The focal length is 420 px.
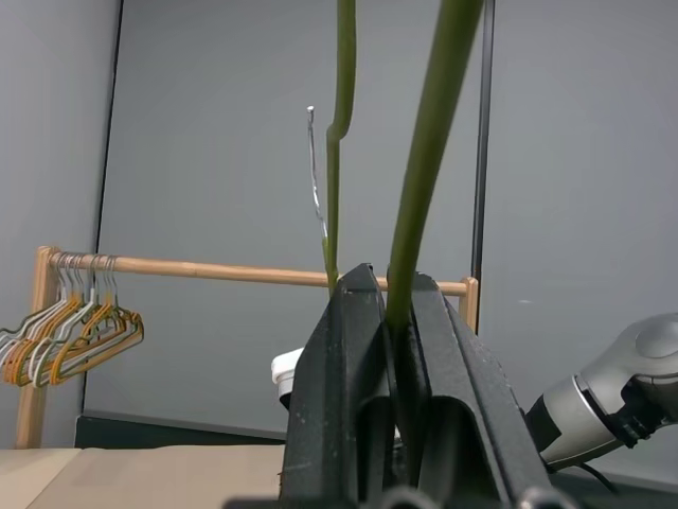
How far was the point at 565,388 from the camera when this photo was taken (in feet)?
1.173

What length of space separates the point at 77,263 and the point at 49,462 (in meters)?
0.314

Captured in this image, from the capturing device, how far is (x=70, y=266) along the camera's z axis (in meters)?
0.703

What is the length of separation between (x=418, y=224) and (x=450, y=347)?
0.021 metres

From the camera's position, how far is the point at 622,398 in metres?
0.327

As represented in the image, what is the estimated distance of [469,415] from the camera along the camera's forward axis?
0.060m

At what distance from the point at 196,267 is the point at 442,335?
2.376ft

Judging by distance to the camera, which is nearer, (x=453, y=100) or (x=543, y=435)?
(x=453, y=100)

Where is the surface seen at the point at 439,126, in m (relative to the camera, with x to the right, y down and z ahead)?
(0.014, -0.018, 0.058)

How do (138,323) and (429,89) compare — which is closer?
(429,89)

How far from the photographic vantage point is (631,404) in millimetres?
325

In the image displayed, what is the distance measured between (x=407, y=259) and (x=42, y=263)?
0.802 meters

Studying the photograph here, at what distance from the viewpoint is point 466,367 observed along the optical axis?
0.066m

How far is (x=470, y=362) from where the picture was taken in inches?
2.62

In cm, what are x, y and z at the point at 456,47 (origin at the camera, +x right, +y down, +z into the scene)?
(1.5, -2.8, 5.5)

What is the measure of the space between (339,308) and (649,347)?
35.4 centimetres

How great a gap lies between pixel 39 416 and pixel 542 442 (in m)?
0.767

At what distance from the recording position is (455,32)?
0.178 ft

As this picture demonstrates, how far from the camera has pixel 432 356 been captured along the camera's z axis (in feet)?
0.214

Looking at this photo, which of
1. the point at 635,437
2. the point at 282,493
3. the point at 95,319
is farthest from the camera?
the point at 95,319

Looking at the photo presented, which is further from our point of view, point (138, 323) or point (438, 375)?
point (138, 323)

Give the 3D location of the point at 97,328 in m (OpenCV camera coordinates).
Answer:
(-0.429, 0.129, 0.732)

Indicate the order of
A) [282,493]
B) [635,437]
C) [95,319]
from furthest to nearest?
1. [95,319]
2. [635,437]
3. [282,493]
